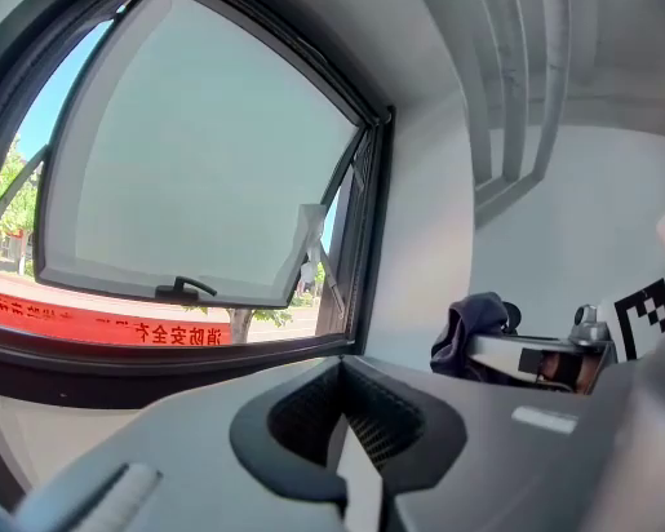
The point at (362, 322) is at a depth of 55.9 cm.
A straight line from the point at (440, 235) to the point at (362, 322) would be 32.9 cm long.
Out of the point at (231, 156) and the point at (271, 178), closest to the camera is the point at (231, 156).
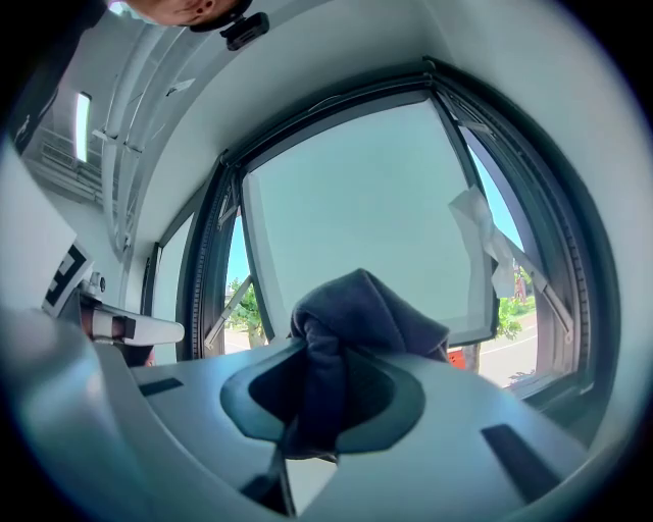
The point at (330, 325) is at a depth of 9.0 cm.
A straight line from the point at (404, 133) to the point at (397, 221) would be 29.3 cm long.
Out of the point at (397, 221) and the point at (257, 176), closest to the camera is the point at (397, 221).
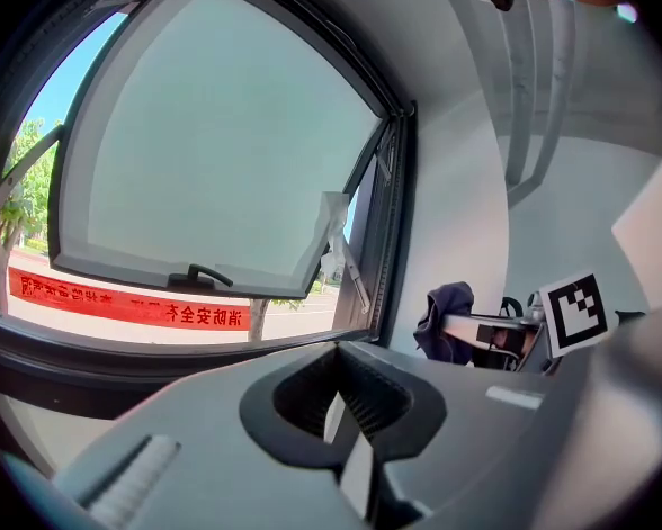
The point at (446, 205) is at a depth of 38.8 cm.
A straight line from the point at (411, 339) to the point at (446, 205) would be 37.3 cm long.
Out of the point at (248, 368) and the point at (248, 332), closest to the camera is the point at (248, 368).
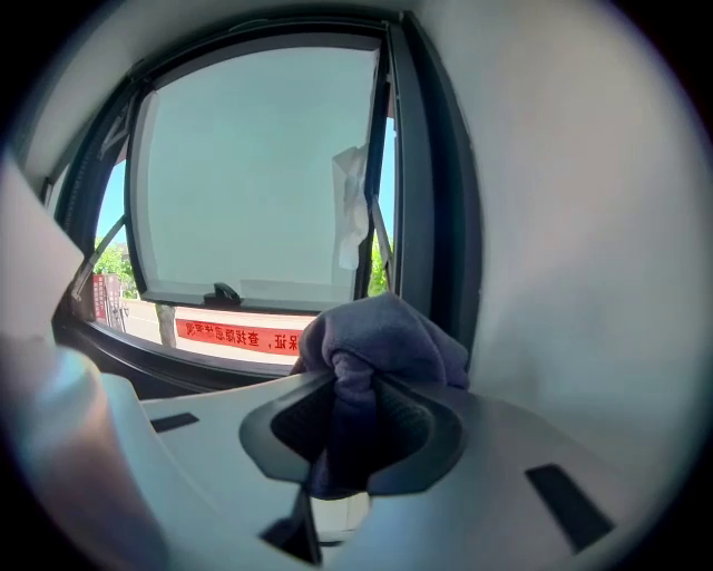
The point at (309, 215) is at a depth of 38.0 cm.
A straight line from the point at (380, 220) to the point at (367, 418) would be 28.5 cm long.
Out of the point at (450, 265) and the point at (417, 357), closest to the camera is the point at (417, 357).
